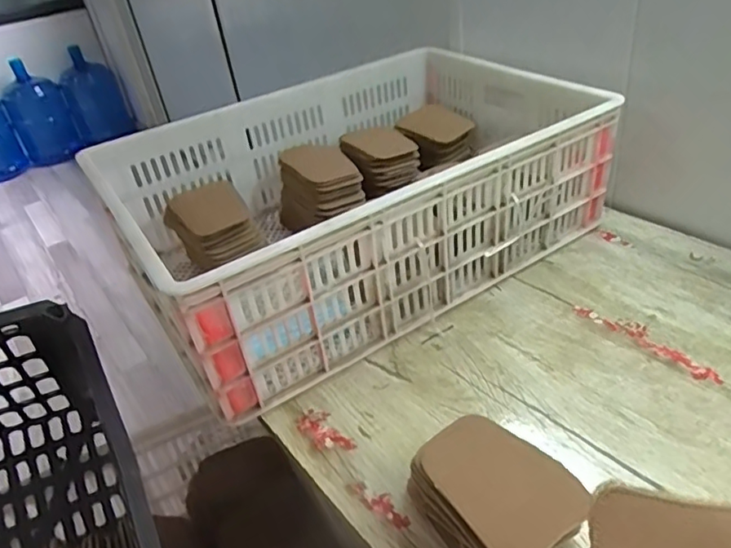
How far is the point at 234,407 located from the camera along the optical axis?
583 millimetres

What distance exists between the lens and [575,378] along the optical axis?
0.59 meters

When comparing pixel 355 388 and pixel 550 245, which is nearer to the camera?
pixel 355 388

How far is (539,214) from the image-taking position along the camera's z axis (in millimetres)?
735

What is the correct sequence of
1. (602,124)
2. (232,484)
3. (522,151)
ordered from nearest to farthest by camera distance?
1. (522,151)
2. (602,124)
3. (232,484)

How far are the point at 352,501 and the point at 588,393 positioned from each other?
0.866ft

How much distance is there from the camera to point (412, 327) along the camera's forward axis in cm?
68.8

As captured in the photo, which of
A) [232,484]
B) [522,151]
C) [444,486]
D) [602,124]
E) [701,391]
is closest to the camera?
[444,486]

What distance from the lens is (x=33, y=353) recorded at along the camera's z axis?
0.66m

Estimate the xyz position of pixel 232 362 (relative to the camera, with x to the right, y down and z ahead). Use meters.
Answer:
(-0.130, 0.087, 0.557)

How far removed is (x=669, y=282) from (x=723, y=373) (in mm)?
159

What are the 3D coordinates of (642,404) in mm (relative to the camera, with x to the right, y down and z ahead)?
(277, 131, 558)

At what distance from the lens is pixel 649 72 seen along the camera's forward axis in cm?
78.8

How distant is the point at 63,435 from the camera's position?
0.81 metres

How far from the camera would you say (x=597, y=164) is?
0.76 m

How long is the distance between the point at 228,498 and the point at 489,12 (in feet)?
2.98

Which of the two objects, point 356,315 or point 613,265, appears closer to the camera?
point 356,315

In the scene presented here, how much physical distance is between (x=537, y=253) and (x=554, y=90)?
0.26m

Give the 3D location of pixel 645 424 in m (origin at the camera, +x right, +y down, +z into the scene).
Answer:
(0.271, 0.146, 0.540)

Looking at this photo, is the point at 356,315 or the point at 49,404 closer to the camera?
the point at 356,315

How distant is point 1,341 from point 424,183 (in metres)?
0.48

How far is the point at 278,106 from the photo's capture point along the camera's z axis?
36.14 inches

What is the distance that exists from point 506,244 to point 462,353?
0.16 m
